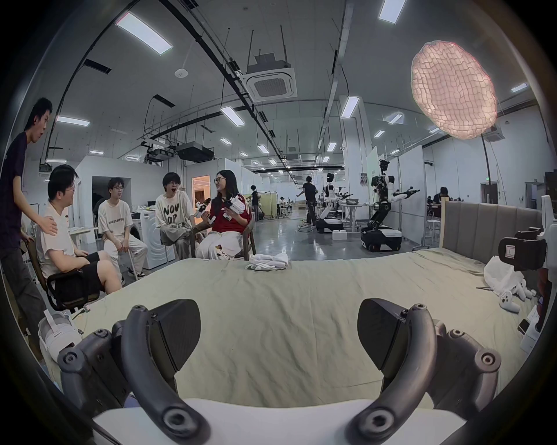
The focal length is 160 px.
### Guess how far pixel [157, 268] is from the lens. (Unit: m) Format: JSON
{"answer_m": 1.90}

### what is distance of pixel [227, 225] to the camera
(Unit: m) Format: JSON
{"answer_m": 1.36}

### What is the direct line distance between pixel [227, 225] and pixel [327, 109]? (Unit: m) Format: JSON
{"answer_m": 5.75}

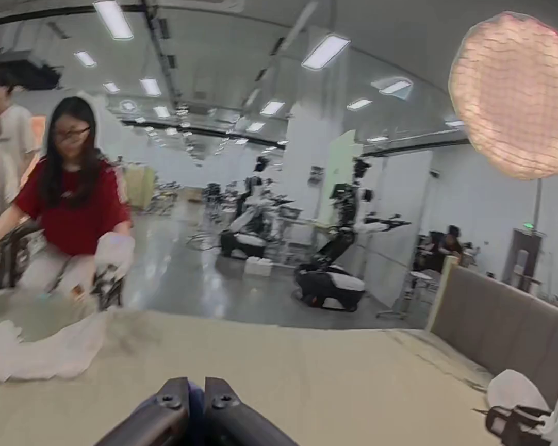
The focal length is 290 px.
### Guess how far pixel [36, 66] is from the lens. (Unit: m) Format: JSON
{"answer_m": 4.17}

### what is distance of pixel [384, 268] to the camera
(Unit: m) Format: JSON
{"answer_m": 3.40}

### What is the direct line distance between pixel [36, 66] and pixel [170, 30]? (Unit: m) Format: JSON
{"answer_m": 3.19}

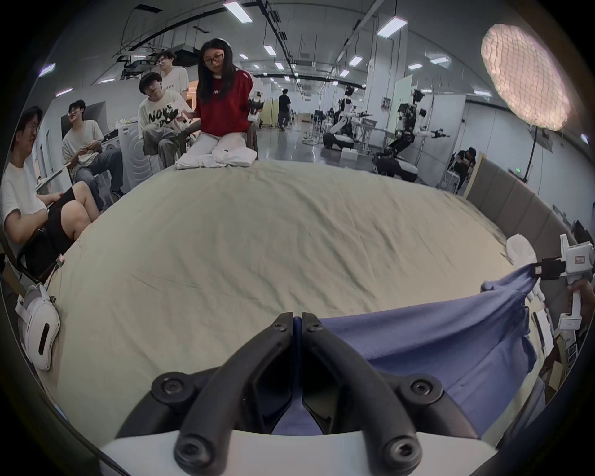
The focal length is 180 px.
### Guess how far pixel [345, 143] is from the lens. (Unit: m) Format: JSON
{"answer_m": 3.34}

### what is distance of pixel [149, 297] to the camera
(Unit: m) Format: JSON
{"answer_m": 0.22}

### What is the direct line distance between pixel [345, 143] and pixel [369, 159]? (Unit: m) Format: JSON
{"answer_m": 0.60}

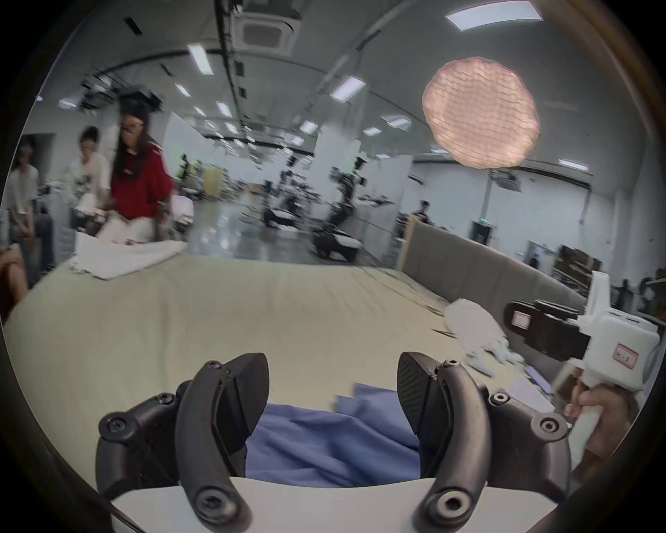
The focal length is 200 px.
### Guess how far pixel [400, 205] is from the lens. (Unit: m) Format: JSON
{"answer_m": 2.67}

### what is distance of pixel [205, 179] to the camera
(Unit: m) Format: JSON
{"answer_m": 5.32}

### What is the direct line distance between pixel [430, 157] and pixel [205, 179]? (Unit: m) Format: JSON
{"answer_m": 8.57}

